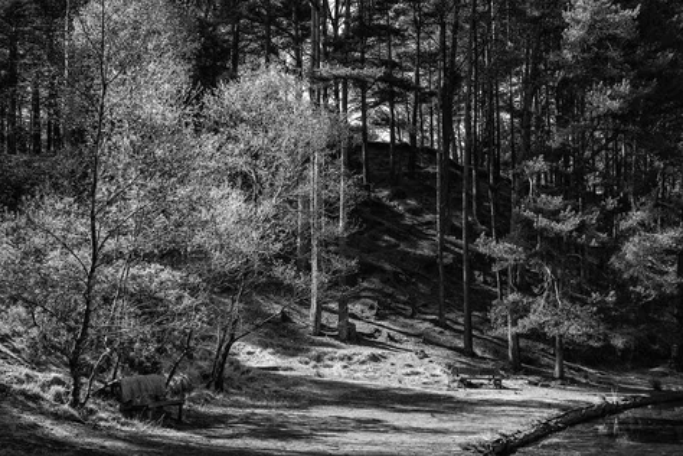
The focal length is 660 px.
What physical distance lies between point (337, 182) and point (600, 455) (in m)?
17.5

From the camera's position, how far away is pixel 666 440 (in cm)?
1488

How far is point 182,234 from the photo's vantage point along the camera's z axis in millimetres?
13009

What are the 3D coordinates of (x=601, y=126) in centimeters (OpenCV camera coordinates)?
(1051, -411, 2645)

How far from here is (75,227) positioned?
38.9 ft

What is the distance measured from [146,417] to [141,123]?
215 inches

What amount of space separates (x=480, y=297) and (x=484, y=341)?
4.72m

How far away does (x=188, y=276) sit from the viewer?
566 inches

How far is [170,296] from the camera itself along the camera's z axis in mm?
13404

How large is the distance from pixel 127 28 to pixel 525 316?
18736mm

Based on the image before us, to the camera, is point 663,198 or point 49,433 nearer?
point 49,433

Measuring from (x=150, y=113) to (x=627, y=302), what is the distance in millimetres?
22714

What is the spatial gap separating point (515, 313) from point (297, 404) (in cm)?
1095

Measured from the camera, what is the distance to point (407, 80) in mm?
31408

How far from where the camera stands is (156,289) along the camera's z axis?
44.0ft

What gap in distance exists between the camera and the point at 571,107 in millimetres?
28633

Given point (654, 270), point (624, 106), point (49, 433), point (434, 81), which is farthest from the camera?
point (434, 81)

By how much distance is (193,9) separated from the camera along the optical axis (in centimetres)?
3139

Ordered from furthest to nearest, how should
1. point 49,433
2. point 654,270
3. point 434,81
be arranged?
point 434,81
point 654,270
point 49,433

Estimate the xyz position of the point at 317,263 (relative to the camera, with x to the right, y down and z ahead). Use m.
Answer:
(-0.90, 1.33, 25.14)

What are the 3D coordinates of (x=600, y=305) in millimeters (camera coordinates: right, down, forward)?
(9513, 2833, 24247)

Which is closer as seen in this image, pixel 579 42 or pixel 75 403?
pixel 75 403

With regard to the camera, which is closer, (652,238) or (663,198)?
(652,238)
